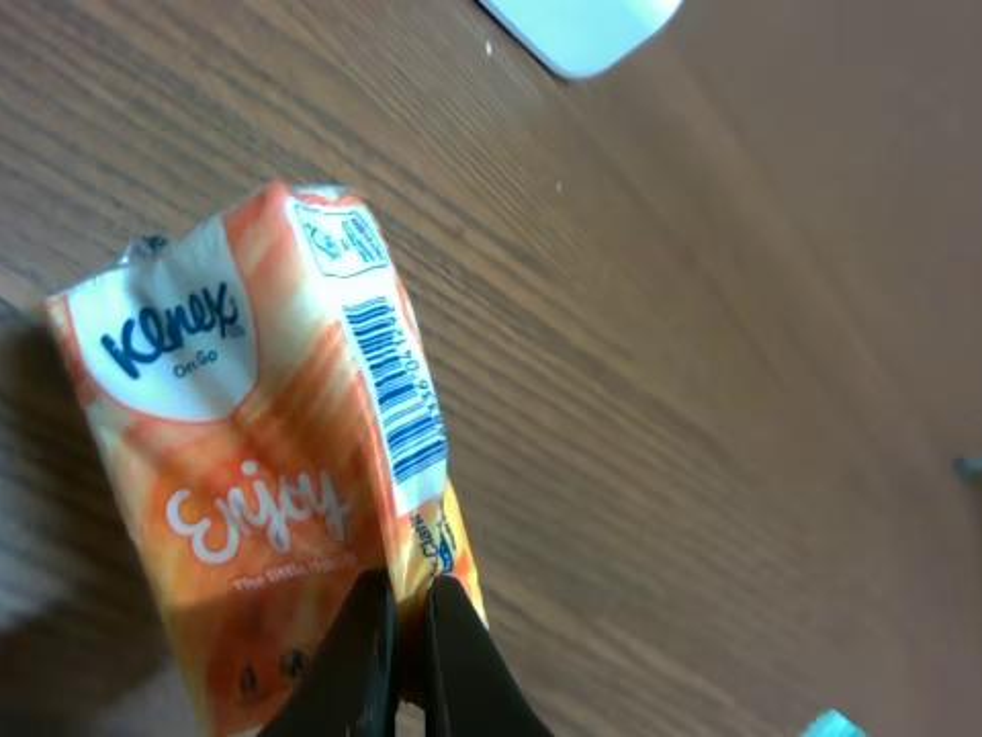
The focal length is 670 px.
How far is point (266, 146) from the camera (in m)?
0.190
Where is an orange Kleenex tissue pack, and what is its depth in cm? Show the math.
Position in the image: (260, 461)
Edge pixels: (123, 513), (435, 395)
Span in pixels = √((435 − 123)² + (513 − 395)²) = 334 px
Real span ≈ 5.0 cm
Distance = focal length × real span / span in pixels = 670 × 5.0 / 334 = 10.0 cm
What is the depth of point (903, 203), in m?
0.488
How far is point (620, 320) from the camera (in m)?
0.304
